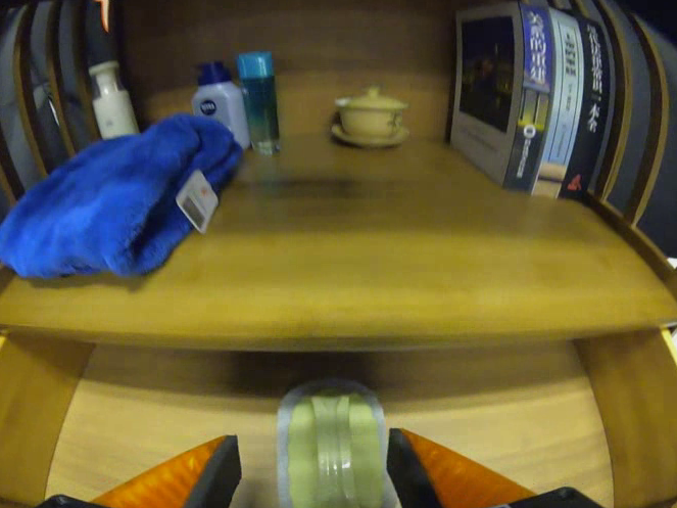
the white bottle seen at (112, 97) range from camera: 28.0 cm
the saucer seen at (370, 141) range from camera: 36.2 cm
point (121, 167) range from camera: 18.1 cm
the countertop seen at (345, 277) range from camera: 18.1 cm
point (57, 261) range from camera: 15.4 cm
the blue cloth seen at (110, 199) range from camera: 15.9 cm
